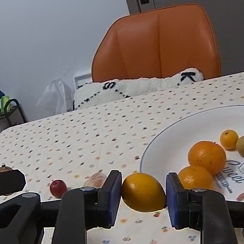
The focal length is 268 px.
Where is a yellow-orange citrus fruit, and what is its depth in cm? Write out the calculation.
Position in the image: (143, 192)
Edge pixels: (143, 173), (143, 212)
Span in the image = 212 - 173 = 39 px
Real span ~ 1.9 cm
Depth = focal length * real span / span in the image = 268 * 1.9 / 39 = 13.1 cm
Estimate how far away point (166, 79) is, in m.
0.82
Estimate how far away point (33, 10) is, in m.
1.65
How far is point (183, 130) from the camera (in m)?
0.36
